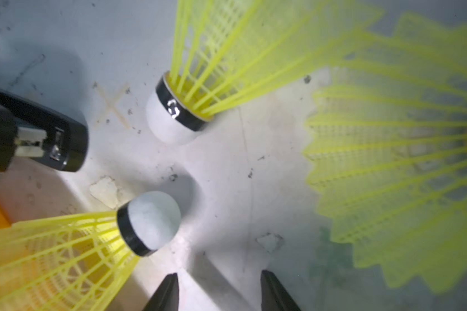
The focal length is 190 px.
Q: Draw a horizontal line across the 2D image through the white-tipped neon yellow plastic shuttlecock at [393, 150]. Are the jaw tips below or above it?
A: The jaw tips appear below the white-tipped neon yellow plastic shuttlecock at [393, 150] in the 2D image.
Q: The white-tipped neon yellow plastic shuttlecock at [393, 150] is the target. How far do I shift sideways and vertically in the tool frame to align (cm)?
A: It's 7.7 centimeters right and 6.0 centimeters up in the gripper's frame.
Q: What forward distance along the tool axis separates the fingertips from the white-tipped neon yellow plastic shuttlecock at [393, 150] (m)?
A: It's 0.014 meters.
